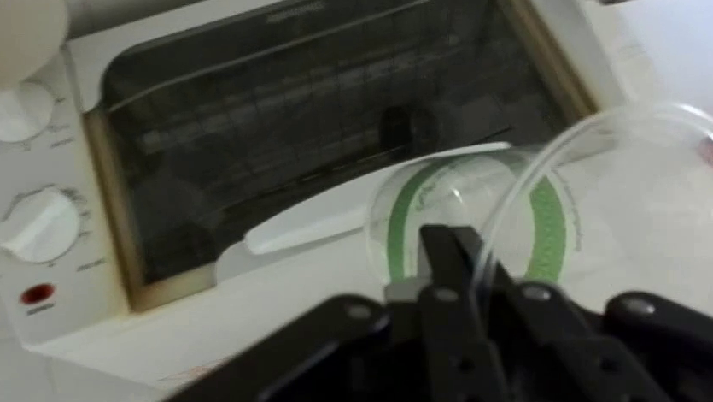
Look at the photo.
Q1. What's the depth of the surface at (118, 299) in this frame in centimetres?
A1. About 31.8 centimetres from the camera.

Q2. Say which is more distant from the camera: the surface at (567, 337) or the surface at (176, 209).
A2. The surface at (176, 209).

Q3. Checking: how far is the surface at (141, 191) from my camera right now in centimetres?
A3. 35.8 centimetres.

